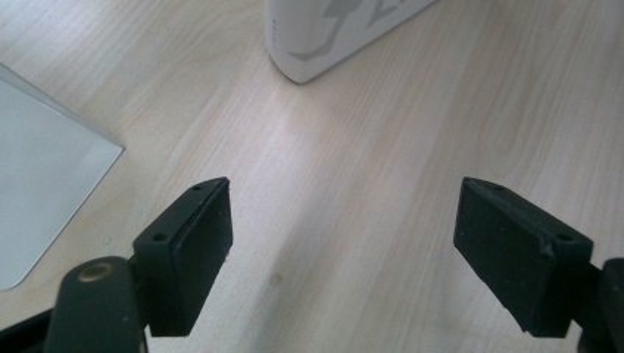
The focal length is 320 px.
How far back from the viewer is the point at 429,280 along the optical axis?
0.152 metres

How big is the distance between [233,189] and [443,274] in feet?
0.369

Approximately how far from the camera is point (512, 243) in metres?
0.070

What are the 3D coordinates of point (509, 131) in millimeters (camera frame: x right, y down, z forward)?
(112, -25, 178)

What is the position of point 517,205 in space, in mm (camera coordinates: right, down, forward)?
(48, 7, 74)

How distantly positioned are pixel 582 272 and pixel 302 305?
111 mm

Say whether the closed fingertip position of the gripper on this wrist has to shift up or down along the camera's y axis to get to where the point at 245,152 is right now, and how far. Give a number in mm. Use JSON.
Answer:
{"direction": "up", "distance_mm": 19}

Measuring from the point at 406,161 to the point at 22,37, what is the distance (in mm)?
237

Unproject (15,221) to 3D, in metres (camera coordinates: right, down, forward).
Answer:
(-0.146, 0.022, 0.156)

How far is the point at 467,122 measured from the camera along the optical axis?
0.179m

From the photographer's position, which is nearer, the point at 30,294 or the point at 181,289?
the point at 181,289

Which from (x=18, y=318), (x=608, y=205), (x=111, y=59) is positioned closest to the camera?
(x=18, y=318)

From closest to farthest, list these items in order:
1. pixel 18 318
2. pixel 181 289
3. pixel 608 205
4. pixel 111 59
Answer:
pixel 181 289 → pixel 18 318 → pixel 608 205 → pixel 111 59

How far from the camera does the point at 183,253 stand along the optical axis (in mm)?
66

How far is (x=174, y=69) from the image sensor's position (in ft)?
0.608

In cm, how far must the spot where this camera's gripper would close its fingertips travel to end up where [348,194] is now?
5.3

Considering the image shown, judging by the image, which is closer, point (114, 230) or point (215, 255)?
point (215, 255)

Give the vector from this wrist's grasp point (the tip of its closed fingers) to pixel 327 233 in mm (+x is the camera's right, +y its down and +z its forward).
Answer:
(-2, 22, 46)

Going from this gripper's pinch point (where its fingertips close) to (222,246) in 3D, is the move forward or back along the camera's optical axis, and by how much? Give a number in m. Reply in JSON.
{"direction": "back", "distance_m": 0.025}

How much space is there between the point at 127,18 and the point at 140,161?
3.84 inches

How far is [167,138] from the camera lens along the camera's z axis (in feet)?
0.564

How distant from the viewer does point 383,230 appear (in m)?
0.159

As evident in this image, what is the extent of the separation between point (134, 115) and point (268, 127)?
7.5cm

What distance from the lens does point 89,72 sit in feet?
0.602

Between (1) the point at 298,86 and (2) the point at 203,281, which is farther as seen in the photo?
(1) the point at 298,86

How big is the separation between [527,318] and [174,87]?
18.8 cm

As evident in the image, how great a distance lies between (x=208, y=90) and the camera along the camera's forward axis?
0.182 metres
